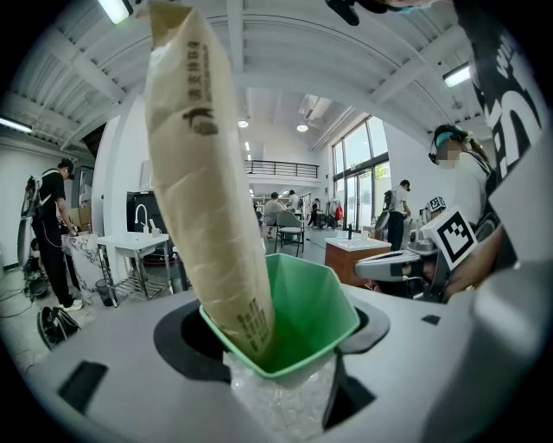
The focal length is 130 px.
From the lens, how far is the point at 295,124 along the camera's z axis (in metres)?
6.023

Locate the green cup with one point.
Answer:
[304, 319]

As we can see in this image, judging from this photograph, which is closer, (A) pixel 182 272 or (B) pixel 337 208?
(A) pixel 182 272

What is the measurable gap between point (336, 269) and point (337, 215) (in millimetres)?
5060

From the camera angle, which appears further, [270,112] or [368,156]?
[270,112]

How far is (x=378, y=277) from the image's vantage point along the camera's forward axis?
155 mm

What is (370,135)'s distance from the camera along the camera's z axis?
3.688 m

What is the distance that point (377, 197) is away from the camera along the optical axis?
153.50 inches

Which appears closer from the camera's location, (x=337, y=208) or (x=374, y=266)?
(x=374, y=266)

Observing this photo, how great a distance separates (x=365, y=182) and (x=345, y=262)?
4796 millimetres

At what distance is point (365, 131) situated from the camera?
3.921m

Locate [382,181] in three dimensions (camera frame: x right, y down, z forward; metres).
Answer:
(3.577, -1.346, 3.621)

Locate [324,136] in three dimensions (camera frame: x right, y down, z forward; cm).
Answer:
(238.3, -424.9, 566.3)

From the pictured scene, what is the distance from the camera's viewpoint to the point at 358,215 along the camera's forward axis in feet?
16.048

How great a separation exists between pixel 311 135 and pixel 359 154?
3.350 meters

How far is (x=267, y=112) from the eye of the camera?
5.408 metres

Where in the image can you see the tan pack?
(206,174)

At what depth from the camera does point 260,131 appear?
6397mm

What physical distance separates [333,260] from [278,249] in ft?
5.159
